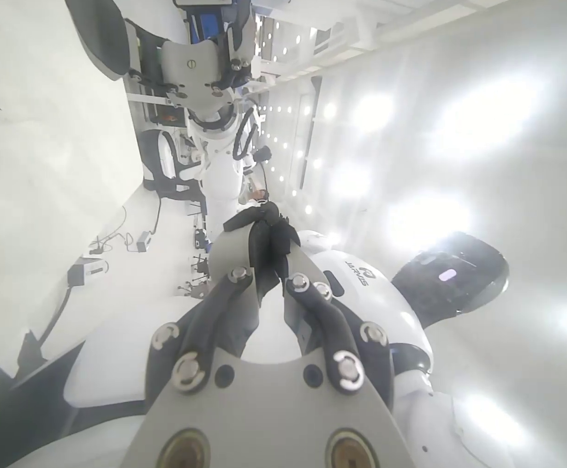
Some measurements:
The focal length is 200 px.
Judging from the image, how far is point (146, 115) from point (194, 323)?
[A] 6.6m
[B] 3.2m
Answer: B
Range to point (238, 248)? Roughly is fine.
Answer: 0.1m
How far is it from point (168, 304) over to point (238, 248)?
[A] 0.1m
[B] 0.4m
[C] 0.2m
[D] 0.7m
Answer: B
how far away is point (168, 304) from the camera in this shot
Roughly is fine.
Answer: 0.4m
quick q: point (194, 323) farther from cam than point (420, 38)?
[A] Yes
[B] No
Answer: B
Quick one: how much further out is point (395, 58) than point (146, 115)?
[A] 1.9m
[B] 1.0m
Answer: A
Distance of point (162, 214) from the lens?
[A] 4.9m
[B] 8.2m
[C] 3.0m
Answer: C
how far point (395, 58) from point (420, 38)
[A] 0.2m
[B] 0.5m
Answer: B
